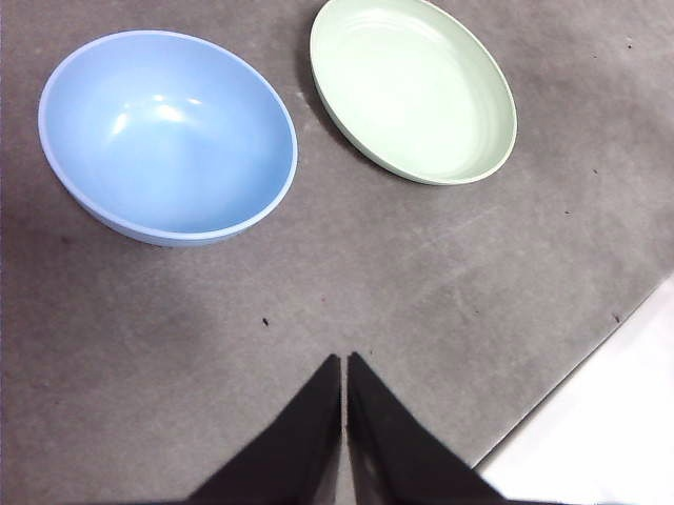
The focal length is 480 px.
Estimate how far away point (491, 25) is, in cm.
53.1
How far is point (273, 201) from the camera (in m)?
0.269
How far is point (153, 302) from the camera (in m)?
0.281
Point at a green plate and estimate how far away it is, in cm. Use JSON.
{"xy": [413, 87], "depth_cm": 43.6}
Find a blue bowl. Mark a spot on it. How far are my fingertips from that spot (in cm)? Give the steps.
Where the fingertips would meet: at (348, 367), depth ≈ 12.3 cm
Blue bowl: at (170, 133), depth ≈ 31.5 cm
Ahead = object depth - fingertip depth = 31.5 - 12.3 = 19.2 cm
Right of the fingertips ≈ -11.6 cm
Down from the fingertips ≈ -10.9 cm
Total distance = √(ahead² + right² + down²) = √(19.2² + (-11.6)² + (-10.9)²) = 24.9 cm
